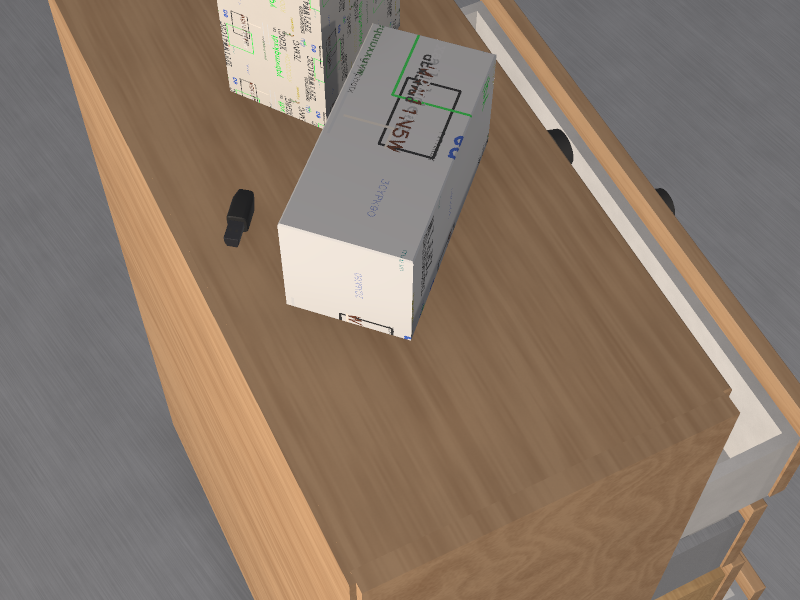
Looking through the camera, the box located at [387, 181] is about 25.8 inches away.
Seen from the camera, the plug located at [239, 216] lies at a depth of 28.2 inches.
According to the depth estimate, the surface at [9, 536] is 50.6 inches from the camera.
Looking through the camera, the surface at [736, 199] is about 59.1 inches away.
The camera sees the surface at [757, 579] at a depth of 45.0 inches.
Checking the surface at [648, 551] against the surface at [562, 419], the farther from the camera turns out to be the surface at [648, 551].
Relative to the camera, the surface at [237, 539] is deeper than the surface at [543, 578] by 16.3 inches.
